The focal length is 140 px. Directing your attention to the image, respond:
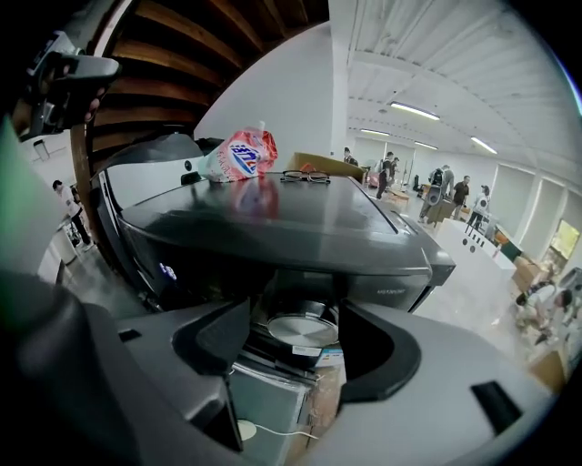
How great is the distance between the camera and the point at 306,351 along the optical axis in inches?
6.04

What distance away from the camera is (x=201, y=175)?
1.314 ft

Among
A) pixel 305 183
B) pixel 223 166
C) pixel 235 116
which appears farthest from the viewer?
pixel 235 116

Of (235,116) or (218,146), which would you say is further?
(235,116)

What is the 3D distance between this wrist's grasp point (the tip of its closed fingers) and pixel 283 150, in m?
1.618

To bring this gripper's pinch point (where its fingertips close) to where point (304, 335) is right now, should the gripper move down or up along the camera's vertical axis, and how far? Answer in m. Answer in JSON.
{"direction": "down", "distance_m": 0.038}

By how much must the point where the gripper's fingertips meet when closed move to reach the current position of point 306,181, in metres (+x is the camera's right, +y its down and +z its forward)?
(0.046, -0.199, 0.280)

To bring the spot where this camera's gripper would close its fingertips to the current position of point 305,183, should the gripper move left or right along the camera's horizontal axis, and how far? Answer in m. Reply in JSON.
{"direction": "right", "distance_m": 0.033}

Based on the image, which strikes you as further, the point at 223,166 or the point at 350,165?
the point at 350,165

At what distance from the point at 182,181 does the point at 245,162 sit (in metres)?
0.384

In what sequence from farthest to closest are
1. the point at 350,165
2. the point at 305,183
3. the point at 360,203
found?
the point at 350,165
the point at 305,183
the point at 360,203

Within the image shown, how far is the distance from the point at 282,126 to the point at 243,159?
1242 mm

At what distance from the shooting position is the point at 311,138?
1292mm

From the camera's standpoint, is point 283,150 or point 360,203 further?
point 283,150

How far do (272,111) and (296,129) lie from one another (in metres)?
0.332

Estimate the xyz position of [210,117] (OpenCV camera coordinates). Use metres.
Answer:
(-1.017, -1.410, 1.257)

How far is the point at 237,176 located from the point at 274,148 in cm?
17.3

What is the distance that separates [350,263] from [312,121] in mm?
1614

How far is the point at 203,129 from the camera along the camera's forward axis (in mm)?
1348

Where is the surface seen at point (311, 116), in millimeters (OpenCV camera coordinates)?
(194, -1181, 1165)

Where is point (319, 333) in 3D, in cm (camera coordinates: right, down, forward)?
(2.3, 8.8, 10.2)

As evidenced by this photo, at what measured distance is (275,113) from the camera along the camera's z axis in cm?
118.9

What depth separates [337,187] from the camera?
261 mm

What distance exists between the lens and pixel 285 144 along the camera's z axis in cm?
136.4

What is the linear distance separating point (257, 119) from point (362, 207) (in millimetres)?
1691

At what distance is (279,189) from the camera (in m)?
0.222

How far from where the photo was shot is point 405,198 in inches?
148.53
